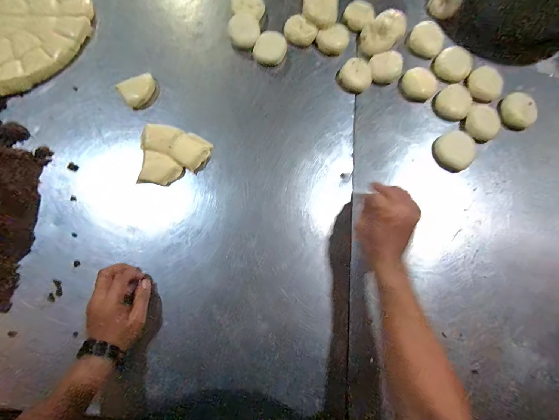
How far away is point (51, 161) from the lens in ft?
1.662

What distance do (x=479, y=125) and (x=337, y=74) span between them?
271mm

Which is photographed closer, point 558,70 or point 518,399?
point 518,399

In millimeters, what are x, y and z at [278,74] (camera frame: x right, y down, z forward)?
(-2, -257, 546)

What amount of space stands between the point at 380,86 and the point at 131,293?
1.847ft

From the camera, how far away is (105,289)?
0.428 m

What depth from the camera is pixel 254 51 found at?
0.543m

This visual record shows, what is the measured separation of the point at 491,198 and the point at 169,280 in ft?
1.877

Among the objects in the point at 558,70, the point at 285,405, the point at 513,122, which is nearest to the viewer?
the point at 285,405

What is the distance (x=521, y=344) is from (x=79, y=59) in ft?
3.029

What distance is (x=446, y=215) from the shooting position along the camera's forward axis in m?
0.505

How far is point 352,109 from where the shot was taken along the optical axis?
538 millimetres

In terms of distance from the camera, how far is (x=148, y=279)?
0.456 meters

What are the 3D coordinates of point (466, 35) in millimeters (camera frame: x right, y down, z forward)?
(407, -379, 625)

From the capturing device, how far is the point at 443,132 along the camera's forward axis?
0.524 m

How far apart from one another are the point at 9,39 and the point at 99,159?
0.327m

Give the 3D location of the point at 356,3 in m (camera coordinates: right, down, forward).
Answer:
(0.152, -0.408, 0.568)

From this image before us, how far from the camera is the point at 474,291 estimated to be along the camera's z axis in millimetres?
470

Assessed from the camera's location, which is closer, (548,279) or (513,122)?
(548,279)

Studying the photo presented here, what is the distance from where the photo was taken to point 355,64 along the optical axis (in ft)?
1.757

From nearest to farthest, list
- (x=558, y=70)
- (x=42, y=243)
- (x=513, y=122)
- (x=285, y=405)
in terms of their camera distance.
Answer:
(x=285, y=405) → (x=42, y=243) → (x=513, y=122) → (x=558, y=70)

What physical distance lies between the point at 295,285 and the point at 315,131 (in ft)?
0.911
